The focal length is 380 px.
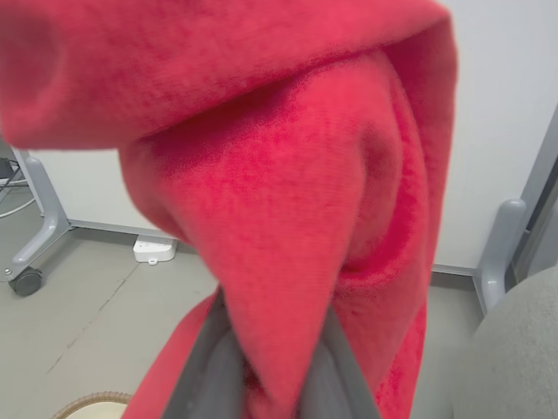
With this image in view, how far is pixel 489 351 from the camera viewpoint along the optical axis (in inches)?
15.35

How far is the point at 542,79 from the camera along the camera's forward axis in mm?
525

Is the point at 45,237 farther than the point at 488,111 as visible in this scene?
Yes

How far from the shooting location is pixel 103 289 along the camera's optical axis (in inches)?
32.20

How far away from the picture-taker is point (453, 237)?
70.4 cm

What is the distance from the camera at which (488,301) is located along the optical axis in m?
0.68

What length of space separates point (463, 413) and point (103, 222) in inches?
32.10

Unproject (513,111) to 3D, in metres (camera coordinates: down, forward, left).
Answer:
(-0.143, 0.557, -0.342)

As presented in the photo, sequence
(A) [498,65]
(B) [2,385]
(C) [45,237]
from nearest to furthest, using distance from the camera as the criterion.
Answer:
(A) [498,65], (B) [2,385], (C) [45,237]

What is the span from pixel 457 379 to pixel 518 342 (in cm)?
15.8

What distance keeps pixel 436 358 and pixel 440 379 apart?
0.135 feet

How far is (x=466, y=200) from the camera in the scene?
654 mm

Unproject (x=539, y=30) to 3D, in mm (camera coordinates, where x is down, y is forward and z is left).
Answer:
(-233, 494, -339)

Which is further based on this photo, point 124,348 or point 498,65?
point 124,348

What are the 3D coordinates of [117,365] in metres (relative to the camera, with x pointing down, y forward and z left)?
(0.283, 0.660, 0.294)

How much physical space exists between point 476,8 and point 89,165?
74.2 centimetres

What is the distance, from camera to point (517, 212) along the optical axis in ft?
2.09

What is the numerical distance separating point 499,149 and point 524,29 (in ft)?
0.56

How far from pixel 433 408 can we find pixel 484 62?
52.7 cm

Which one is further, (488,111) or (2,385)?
(2,385)

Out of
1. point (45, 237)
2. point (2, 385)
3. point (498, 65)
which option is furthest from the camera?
point (45, 237)

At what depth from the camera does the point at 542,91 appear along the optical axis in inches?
21.01

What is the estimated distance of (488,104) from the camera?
560mm
